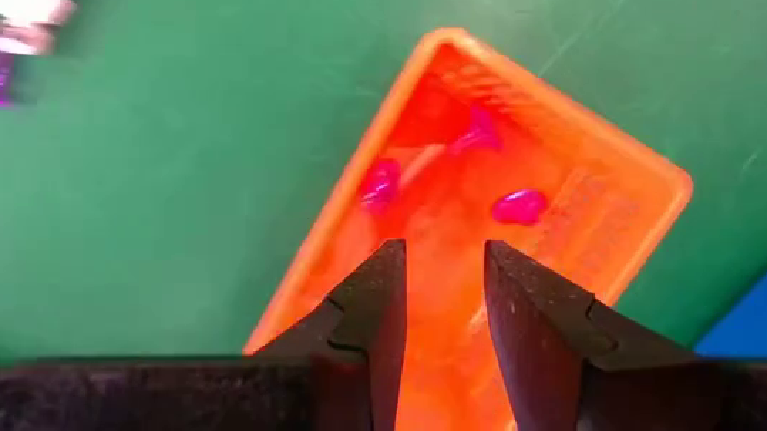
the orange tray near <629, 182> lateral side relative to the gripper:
right
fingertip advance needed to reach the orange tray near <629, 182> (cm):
7.4
